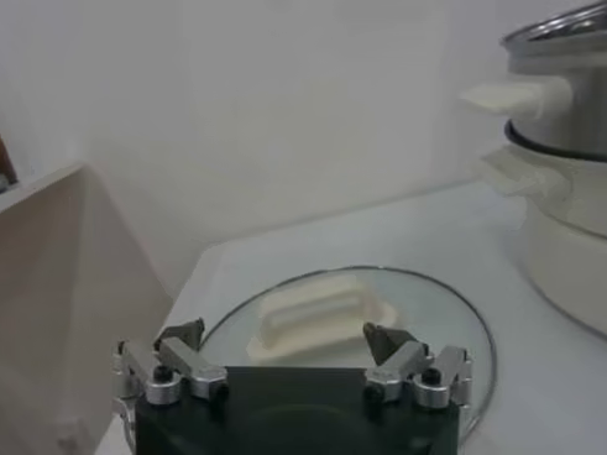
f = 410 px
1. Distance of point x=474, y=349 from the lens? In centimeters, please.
Roughly 34.7 cm.
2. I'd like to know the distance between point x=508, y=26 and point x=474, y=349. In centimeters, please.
Roughly 45.3 cm.
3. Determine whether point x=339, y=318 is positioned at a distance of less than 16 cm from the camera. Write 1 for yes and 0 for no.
0
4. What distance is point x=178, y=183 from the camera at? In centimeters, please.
Roughly 66.8 cm.
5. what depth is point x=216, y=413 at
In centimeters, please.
Roughly 14.0 cm.
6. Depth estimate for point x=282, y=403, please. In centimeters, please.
Roughly 14.7 cm.
